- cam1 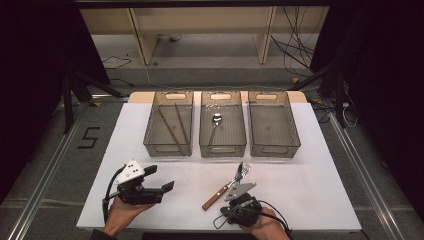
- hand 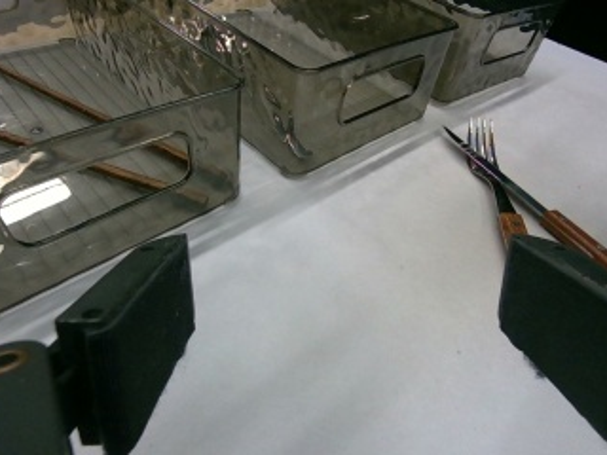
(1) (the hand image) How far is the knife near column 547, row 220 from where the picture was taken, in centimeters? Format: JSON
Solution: {"estimate_cm": 25.7}
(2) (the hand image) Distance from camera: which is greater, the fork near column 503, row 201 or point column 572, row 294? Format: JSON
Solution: {"estimate": "fork near column 503, row 201"}
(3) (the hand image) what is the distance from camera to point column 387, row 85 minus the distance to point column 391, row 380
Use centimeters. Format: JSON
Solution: {"estimate_cm": 15.7}
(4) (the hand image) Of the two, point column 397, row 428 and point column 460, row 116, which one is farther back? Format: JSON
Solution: {"estimate": "point column 460, row 116"}
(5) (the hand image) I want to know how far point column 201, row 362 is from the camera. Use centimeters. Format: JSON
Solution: {"estimate_cm": 18.2}
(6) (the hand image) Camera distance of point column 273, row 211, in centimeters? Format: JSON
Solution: {"estimate_cm": 25.1}
